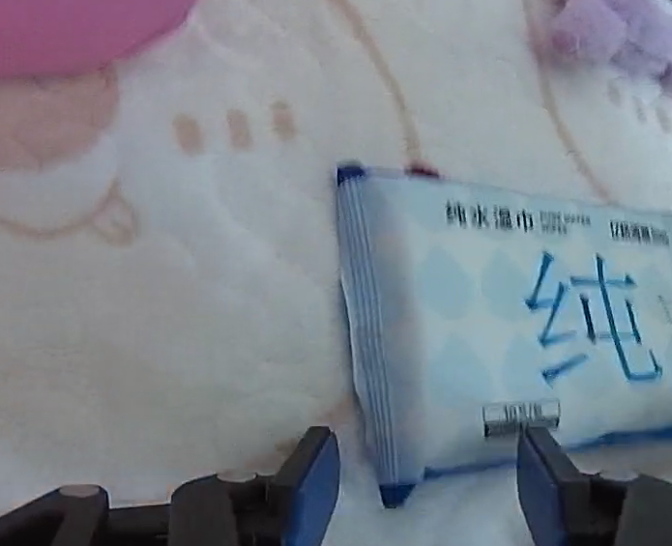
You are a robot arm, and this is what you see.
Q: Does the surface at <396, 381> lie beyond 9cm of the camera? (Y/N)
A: Y.
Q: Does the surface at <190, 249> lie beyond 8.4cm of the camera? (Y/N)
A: Y.
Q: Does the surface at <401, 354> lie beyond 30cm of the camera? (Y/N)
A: N.
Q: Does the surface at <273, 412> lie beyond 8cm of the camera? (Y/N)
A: Y.
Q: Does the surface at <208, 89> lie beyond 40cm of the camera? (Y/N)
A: N.
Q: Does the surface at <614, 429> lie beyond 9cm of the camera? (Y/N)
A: Y.
